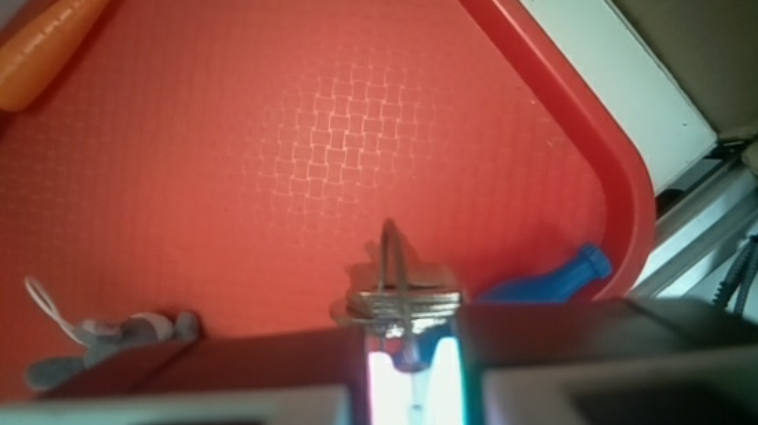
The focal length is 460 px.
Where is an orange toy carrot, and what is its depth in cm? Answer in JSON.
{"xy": [44, 46], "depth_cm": 20.7}
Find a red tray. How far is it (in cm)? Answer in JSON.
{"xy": [312, 68], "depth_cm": 22.3}
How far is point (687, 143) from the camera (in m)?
0.226
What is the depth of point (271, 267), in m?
0.227
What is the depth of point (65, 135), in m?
0.225
